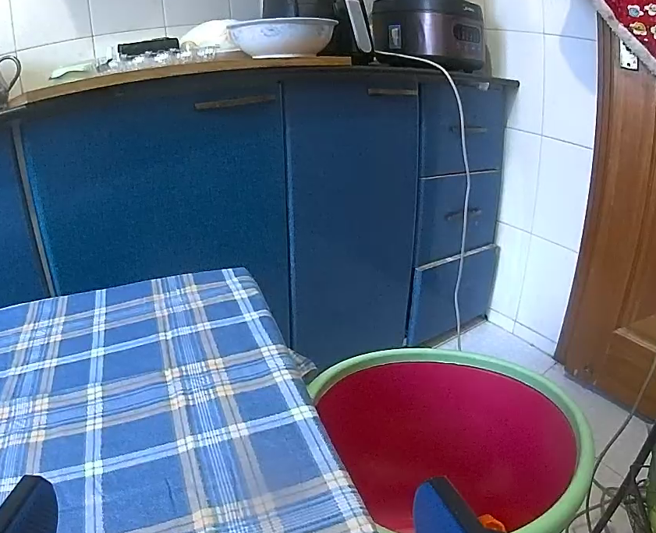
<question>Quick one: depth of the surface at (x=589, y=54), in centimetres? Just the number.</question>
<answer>105.8</answer>
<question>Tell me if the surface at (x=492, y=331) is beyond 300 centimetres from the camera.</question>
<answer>no</answer>
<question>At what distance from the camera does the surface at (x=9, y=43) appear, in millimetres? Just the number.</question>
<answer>895</answer>
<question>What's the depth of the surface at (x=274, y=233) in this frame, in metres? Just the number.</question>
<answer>0.941</answer>
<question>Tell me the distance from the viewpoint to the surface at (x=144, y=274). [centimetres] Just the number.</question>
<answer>79.0</answer>
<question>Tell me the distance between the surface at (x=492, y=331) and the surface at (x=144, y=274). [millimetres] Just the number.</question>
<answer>1150</answer>
